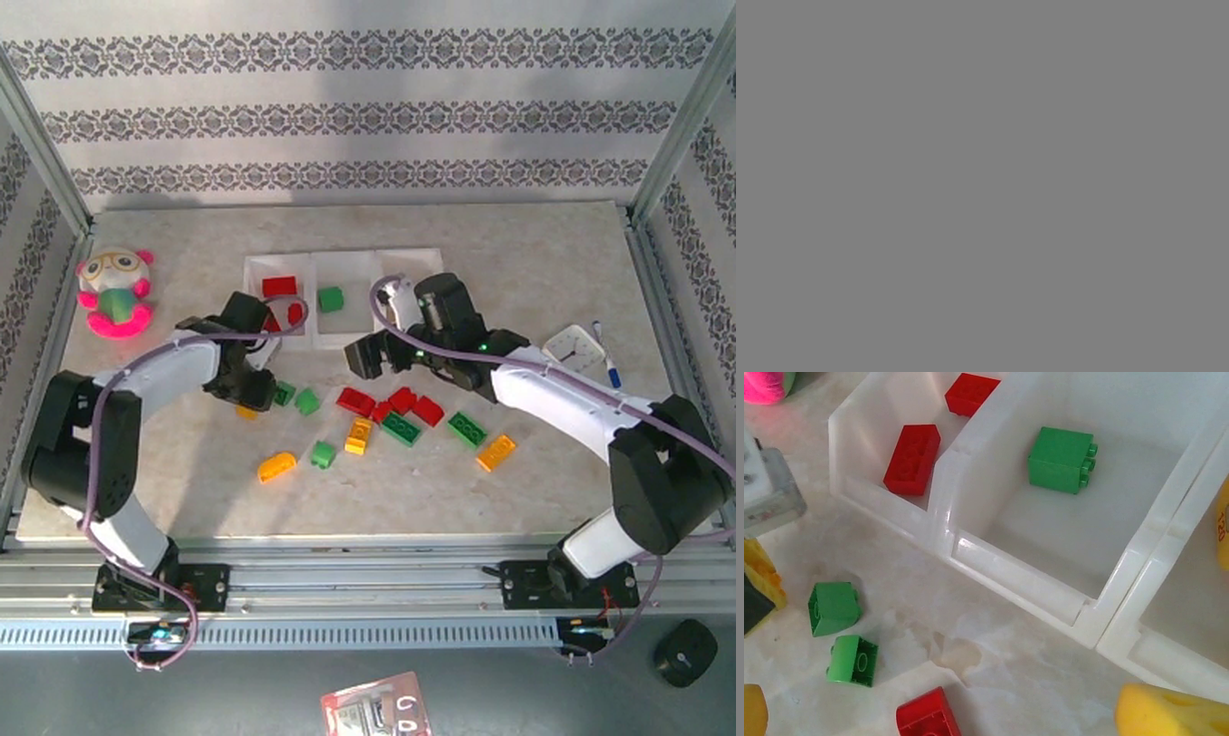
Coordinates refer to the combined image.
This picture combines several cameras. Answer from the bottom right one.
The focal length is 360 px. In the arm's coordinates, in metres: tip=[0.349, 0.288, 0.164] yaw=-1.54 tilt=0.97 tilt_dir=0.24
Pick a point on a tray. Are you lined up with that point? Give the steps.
Tray: at (1012, 571)
Where the gripper would land, going straight down: (1011, 731)
Gap right in the image ≈ 0.015 m
Gap up in the image ≈ 0.088 m
Image right, in the arm's axes = (cos(yaw), sin(yaw)) = (cos(-1.54), sin(-1.54)) = (0.031, -1.000)
Image up, in the arm's axes = (-sin(yaw), cos(yaw)) = (1.000, 0.031)
Move = gap right · image right + gap up · image up = 0.015 · (0.031, -1.000) + 0.088 · (1.000, 0.031) = (0.088, -0.012) m
Target = tip + move = (0.349, 0.288) + (0.088, -0.012) = (0.437, 0.276) m
Length of the move = √(0.088² + (-0.012)²) = 0.089 m
Lined up (within 0.02 m)? 0.089 ≥ 0.02, so no
